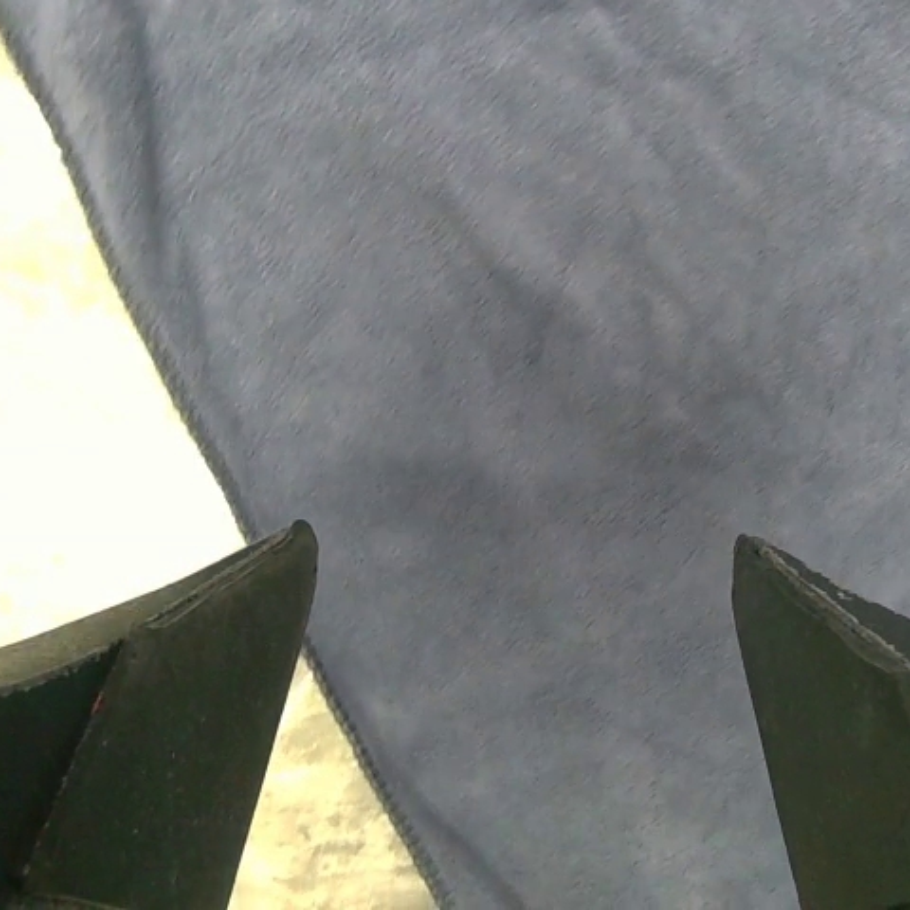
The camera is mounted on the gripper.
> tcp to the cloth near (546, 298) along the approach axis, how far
About 9.4 cm.
